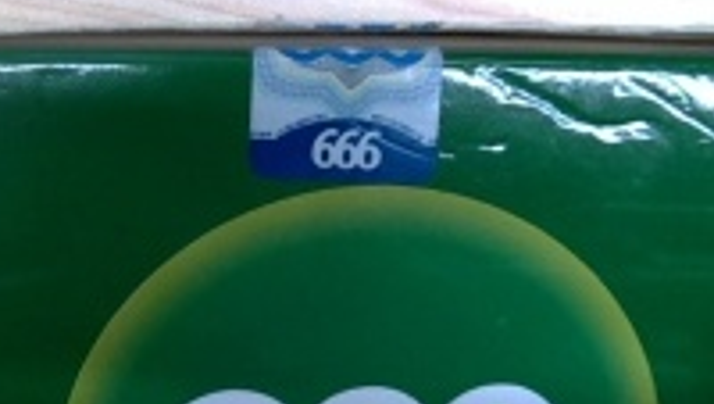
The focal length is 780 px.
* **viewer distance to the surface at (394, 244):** 6.8cm
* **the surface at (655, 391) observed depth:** 7.7cm
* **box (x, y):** (362, 380)
